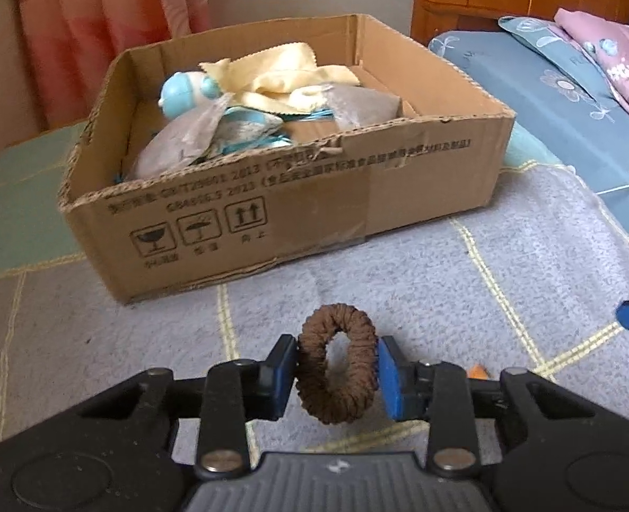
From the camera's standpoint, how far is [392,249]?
9.24 inches

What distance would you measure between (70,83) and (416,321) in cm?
64.4

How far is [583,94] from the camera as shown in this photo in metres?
0.697

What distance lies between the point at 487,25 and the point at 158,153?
3.565 ft

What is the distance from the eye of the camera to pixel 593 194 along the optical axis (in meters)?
0.272

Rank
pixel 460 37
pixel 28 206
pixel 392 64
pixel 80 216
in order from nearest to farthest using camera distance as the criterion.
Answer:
pixel 80 216 → pixel 28 206 → pixel 392 64 → pixel 460 37

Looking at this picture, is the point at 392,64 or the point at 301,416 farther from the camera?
the point at 392,64

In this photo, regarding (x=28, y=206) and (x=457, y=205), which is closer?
(x=457, y=205)

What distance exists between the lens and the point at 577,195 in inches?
10.42

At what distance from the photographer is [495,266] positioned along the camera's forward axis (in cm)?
22.7

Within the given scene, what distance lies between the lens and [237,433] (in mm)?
71

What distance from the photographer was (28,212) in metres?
0.267

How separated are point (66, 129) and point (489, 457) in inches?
18.09

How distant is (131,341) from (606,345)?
0.889 ft

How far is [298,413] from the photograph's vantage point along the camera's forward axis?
0.564 feet

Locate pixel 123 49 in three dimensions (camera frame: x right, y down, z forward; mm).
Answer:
(-319, -335, 529)

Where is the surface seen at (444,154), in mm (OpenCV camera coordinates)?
(71, -56, 205)

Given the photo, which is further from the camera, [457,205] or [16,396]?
[457,205]

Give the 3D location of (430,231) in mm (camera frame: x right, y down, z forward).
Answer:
(74, -15, 246)

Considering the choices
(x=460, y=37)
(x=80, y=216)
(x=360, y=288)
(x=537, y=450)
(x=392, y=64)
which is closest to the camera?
(x=537, y=450)

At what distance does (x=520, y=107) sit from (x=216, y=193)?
74.1cm

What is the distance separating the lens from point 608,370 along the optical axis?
0.172 meters

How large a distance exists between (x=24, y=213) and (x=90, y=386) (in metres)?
0.187
